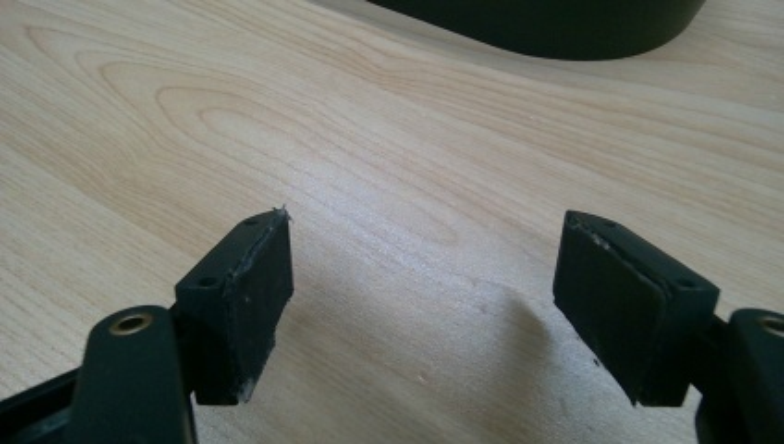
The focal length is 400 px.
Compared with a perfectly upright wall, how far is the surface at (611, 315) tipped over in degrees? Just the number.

5

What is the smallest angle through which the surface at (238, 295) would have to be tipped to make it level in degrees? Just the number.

82

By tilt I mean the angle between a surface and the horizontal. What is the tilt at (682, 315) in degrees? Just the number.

49

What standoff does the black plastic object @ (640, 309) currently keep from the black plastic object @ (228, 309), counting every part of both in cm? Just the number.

7.1

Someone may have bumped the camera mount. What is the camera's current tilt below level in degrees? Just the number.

59

